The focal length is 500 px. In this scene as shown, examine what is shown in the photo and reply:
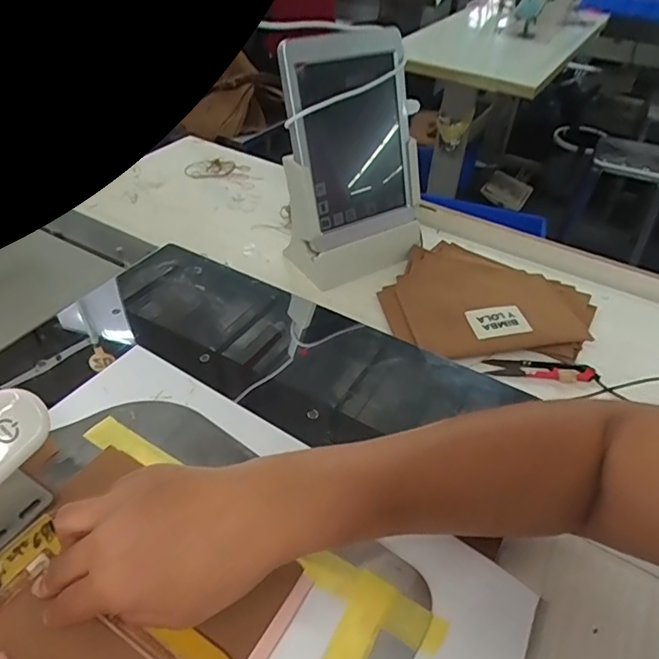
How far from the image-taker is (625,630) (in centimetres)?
32.6

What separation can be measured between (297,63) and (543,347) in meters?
0.371

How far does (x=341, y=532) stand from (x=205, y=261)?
0.402 meters

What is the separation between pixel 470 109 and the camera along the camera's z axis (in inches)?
73.60

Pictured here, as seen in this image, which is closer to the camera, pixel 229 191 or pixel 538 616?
pixel 538 616

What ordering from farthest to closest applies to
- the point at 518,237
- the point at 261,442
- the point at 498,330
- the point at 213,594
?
the point at 518,237 → the point at 498,330 → the point at 261,442 → the point at 213,594

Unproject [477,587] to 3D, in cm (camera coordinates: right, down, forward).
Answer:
(9.7, 17.0, 33.3)

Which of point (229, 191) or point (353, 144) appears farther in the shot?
point (229, 191)

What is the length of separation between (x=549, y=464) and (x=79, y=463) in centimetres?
33.2

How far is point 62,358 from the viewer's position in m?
0.470

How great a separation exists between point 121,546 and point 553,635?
0.272 metres

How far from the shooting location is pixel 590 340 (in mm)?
518

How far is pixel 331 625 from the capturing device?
12.17 inches

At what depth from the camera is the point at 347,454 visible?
28.1 centimetres

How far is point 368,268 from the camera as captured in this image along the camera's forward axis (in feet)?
2.025

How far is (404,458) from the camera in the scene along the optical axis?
0.921 ft

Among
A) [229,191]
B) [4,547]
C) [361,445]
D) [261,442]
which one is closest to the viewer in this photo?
[361,445]

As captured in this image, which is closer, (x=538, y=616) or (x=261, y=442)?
(x=538, y=616)

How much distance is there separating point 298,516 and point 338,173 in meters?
0.400

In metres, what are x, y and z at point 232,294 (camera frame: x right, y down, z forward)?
(-0.104, -0.037, 0.540)

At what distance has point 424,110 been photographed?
7.863 ft

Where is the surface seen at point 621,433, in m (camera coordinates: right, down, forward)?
(0.176, 0.062, 0.304)

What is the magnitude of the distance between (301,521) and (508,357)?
32.4 centimetres
